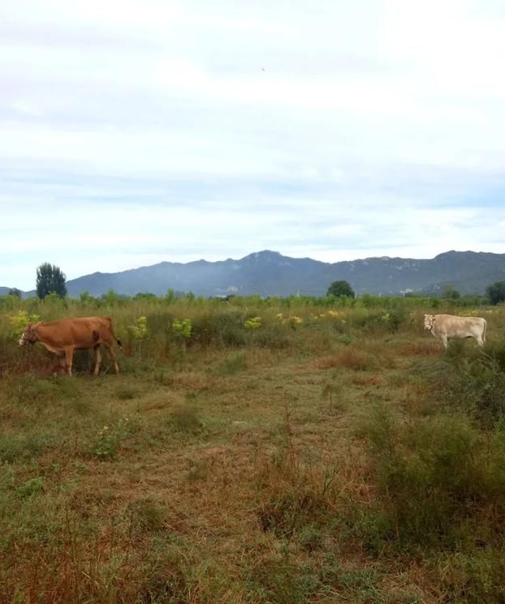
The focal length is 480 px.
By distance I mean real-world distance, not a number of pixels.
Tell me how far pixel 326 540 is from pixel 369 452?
1272 millimetres

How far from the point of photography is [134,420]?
6.04 meters

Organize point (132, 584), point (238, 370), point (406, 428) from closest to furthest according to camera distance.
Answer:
point (132, 584)
point (406, 428)
point (238, 370)

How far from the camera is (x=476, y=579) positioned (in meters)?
2.79

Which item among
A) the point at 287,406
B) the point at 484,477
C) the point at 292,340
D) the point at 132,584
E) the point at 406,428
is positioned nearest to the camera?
the point at 132,584

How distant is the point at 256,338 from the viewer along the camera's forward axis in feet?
40.6

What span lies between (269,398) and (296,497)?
12.1ft

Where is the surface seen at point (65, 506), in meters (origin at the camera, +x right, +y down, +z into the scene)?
(-1.49, 1.63, 3.81)

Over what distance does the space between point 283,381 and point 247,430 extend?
9.79 ft

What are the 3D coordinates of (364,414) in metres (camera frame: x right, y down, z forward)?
(1.46, 1.48, 6.30)

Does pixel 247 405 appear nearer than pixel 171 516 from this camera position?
No

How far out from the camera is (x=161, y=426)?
5.92 metres

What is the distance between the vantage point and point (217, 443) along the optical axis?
5430mm

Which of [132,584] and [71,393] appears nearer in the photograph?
[132,584]

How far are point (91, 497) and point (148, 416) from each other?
2379 mm

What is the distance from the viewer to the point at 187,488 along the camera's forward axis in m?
4.22

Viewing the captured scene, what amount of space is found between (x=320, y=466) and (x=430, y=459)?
3.59ft

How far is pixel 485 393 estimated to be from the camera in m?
6.19

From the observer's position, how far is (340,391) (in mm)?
7697

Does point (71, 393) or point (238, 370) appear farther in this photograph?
point (238, 370)

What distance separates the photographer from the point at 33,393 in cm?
721

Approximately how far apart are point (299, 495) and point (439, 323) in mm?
8572

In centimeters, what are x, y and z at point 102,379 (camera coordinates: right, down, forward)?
(-283, 147, 909)
